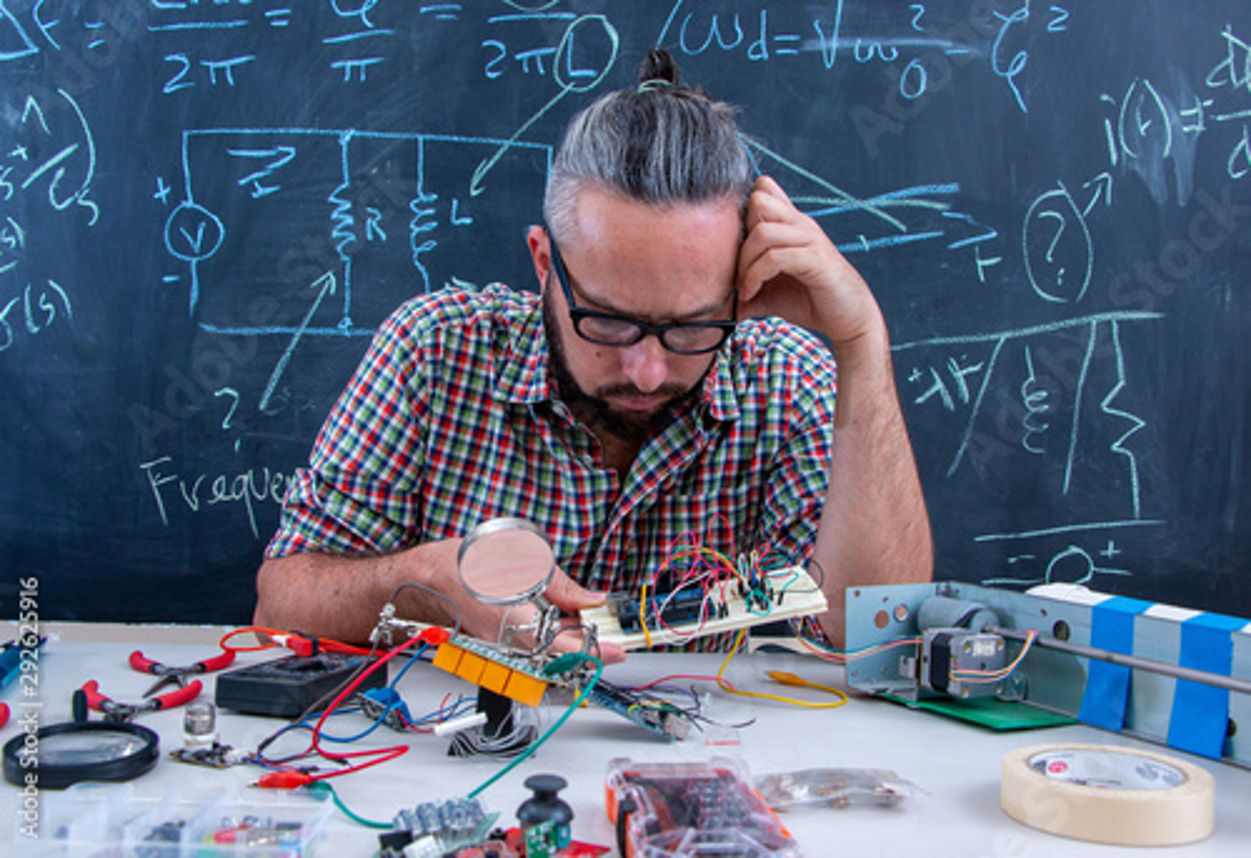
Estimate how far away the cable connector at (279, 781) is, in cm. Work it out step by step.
Endpoints: (256, 779), (314, 779)
Actual size ≈ 5.4 cm
Size in pixels = 314 − 256 = 58 px
Focal length ≈ 990 px
Distance from the camera = focal length × actual size ÷ size in pixels = 990 × 5.4 ÷ 58 = 92.2 cm
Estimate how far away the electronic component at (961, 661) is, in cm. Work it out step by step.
Endpoints: (918, 664), (1007, 664)
Actual size ≈ 10.9 cm
Size in pixels = 1007 − 918 = 89 px
Distance from the camera = focal length × actual size ÷ size in pixels = 990 × 10.9 ÷ 89 = 121.2 cm
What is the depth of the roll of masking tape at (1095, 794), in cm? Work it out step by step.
Endpoints: (1000, 786), (1215, 804)
Actual size ≈ 18.4 cm
Size in pixels = √((1215 − 1000)² + (804 − 786)²) = 216 px
Distance from the camera = focal length × actual size ÷ size in pixels = 990 × 18.4 ÷ 216 = 84.3 cm
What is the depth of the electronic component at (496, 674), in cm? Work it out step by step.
Endpoints: (436, 652), (543, 696)
Actual size ≈ 12.0 cm
Size in pixels = √((543 − 436)² + (696 − 652)²) = 116 px
Distance from the camera = focal length × actual size ÷ size in pixels = 990 × 12.0 ÷ 116 = 102.4 cm
